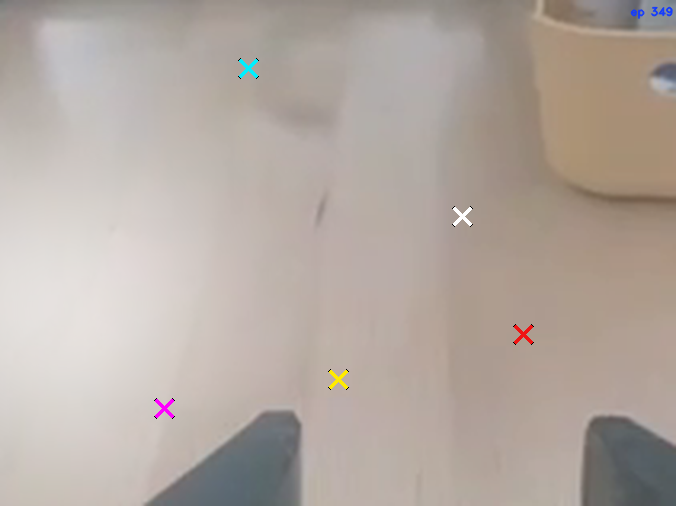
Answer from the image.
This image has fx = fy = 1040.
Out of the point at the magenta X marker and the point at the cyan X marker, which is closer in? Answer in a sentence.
Of the two, the point at the magenta X marker and the point at the cyan X marker, the one nearest the camera is the point at the magenta X marker.
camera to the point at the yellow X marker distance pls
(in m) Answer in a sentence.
From the viewpoint of this photo, the point at the yellow X marker is 0.350 meters away.
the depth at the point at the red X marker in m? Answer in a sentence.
The estimated depth of the point at the red X marker from the camera is 0.365 meters.
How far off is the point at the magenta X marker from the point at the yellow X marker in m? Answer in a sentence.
The real-world distance between the point at the yellow X marker and the point at the magenta X marker is approximately 0.058 meters.
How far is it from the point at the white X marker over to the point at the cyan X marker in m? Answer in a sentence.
Measured point to point, the point at the white X marker and the point at the cyan X marker are 0.191 meters apart.
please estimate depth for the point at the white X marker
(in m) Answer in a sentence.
The point at the white X marker appears at a camera distance of 0.433 meters.
